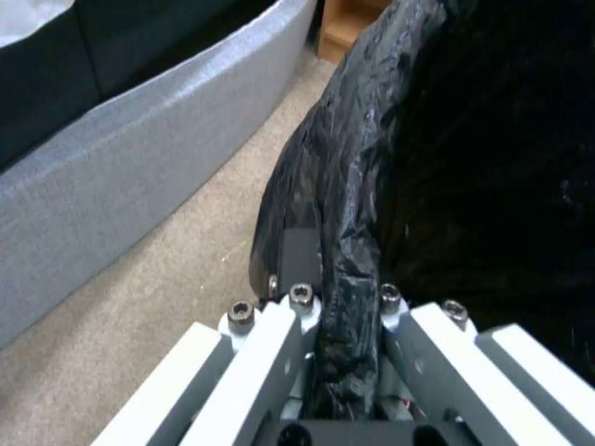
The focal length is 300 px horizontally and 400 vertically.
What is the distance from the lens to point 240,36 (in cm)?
55.4

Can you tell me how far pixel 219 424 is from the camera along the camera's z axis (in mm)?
61

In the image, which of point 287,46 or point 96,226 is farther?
point 287,46

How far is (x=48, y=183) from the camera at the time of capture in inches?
13.43

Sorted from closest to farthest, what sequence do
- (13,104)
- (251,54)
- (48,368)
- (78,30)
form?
(13,104) < (78,30) < (48,368) < (251,54)

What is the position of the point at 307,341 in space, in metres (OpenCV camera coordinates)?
(0.003, 0.028, 0.094)

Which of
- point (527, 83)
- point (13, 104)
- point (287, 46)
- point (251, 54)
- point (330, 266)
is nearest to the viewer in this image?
point (330, 266)

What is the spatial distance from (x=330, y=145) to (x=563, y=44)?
12.9 centimetres

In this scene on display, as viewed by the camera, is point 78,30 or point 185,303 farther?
point 185,303

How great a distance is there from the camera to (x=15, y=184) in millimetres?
316

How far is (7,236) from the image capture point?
0.332 meters

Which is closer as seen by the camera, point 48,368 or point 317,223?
point 317,223

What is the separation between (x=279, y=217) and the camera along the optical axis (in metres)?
0.147

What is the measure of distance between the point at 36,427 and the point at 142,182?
10.37 inches

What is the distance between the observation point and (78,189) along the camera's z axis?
1.233 ft

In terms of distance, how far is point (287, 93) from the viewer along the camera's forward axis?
0.824 m

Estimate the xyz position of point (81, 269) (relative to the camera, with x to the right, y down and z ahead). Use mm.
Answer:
(-315, 51, 438)

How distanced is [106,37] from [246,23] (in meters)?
0.283

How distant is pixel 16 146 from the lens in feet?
1.007

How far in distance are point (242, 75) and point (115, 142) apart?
249 mm

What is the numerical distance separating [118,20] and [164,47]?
81 millimetres

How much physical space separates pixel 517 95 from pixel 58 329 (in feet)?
1.805

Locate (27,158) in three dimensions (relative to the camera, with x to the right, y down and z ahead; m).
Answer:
(-0.292, -0.052, 0.323)
